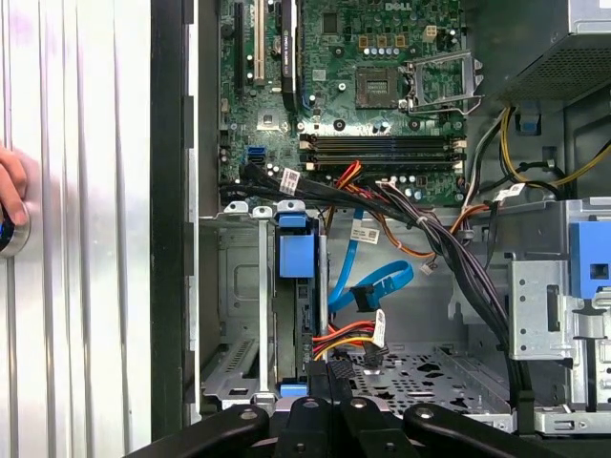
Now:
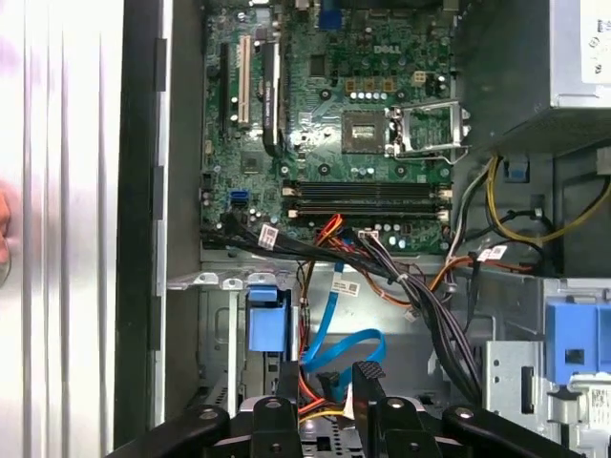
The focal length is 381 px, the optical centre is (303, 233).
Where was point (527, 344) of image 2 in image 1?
[552, 263]
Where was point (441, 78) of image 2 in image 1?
[452, 32]
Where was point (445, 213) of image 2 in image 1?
[459, 164]
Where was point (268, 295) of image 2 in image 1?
[298, 221]
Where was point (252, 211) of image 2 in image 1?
[269, 166]
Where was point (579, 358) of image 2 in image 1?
[603, 274]
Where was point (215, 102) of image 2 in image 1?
[230, 62]
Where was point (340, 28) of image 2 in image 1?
out of view
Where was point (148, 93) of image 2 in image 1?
[177, 24]
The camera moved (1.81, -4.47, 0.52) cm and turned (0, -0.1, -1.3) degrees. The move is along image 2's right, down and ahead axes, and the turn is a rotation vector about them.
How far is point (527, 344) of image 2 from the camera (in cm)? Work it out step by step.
Same point in image 1: (552, 263)
Lens distortion: small
With the camera's turn undone = (552, 263) rotated by (0, 0.1, 1.3) degrees = (552, 269)
Disparity in y = 269 − 344 = -75 px
Pixels from centre = 269 − 233 = 36 px
Depth = (focal length × move down − pixels from centre × move ahead) ÷ disparity = (381 × (-4.47) − 36 × 0.52) ÷ (-75) = (-1703.07 − 18.72) ÷ (-75) = -1721.79 ÷ (-75) = 23.0 cm
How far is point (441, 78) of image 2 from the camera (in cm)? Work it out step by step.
Same point in image 1: (452, 32)
Lens distortion: small
With the camera's turn undone = (452, 32) rotated by (0, 0.1, 1.3) degrees = (457, 35)
Disparity in y = 35 − 78 = -43 px
Pixels from centre = 35 − 233 = -198 px
Depth = (focal length × move down − pixels from centre × move ahead) ÷ disparity = (381 × (-4.47) − (-198) × 0.52) ÷ (-43) = (-1703.07 − (-102.96)) ÷ (-43) = -1600.11 ÷ (-43) = 37.2 cm
